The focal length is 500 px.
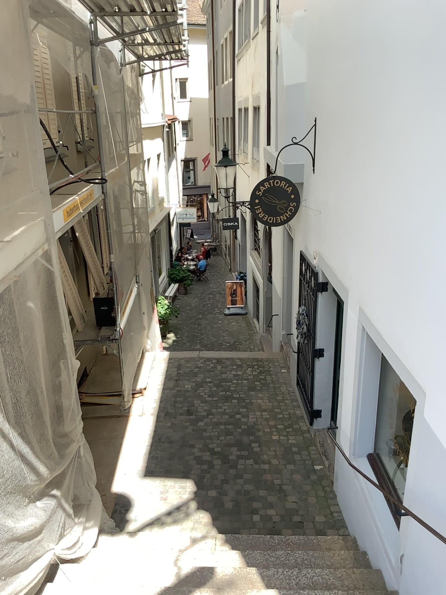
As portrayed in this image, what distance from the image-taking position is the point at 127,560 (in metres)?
3.88

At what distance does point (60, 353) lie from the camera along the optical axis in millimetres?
3777

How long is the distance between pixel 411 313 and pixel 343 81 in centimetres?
227

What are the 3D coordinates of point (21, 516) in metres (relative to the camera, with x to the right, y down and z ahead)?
(-1.15, 1.24, 2.80)

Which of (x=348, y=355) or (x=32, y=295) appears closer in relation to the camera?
(x=32, y=295)

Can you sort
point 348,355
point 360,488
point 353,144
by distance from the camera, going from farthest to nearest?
point 348,355 → point 360,488 → point 353,144

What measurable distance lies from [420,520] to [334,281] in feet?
8.21

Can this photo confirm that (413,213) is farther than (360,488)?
No

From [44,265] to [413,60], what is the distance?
102 inches

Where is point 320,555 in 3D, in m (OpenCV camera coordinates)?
(0.77, 2.08, 3.96)

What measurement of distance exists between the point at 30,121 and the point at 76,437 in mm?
2677

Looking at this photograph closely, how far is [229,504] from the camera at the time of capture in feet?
15.9

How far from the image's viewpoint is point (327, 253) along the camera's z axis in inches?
197

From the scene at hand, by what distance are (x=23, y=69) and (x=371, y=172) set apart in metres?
2.32

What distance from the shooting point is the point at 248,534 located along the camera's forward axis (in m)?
4.39

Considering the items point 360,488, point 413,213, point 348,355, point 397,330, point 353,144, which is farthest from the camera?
point 348,355

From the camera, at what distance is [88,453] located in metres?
4.59

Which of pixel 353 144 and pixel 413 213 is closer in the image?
pixel 413 213

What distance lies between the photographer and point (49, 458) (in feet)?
11.0

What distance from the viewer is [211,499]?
4.93m

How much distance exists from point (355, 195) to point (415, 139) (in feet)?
3.91

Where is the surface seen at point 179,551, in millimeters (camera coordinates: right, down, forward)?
(-365, 2064, 4012)

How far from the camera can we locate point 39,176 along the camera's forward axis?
3.22 meters
